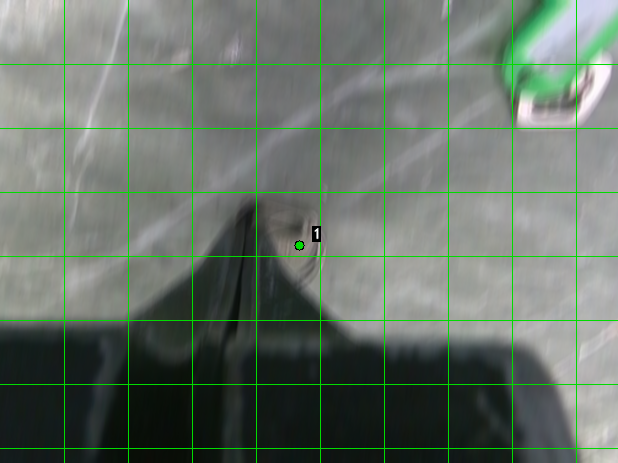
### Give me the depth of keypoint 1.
0.16 m

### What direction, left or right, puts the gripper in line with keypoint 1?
right

